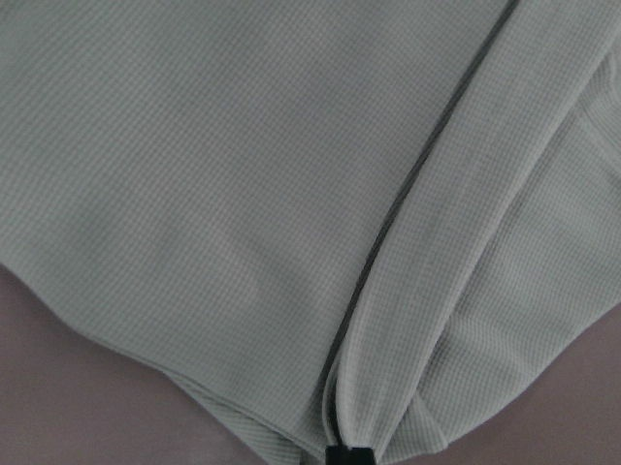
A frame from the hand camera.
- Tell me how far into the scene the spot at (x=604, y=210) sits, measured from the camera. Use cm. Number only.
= 19.7
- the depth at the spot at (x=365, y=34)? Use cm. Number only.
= 17.7
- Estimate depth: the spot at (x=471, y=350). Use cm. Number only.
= 18.8
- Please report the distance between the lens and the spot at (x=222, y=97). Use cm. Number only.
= 17.0
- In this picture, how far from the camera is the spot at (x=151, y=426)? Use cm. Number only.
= 17.7
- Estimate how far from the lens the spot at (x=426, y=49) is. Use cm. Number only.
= 18.1
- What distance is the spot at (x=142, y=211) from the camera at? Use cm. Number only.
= 16.0
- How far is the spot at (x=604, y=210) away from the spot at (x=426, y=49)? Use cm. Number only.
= 10.5
